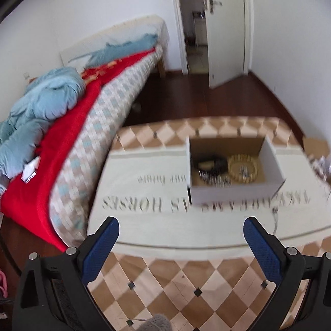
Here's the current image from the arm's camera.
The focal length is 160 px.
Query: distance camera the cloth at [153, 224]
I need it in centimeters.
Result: 29.1 centimeters
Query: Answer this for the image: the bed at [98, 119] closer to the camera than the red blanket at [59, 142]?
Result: no
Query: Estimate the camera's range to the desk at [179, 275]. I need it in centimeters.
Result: 22.0 centimeters
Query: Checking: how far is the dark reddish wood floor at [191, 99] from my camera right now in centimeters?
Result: 141.1 centimeters
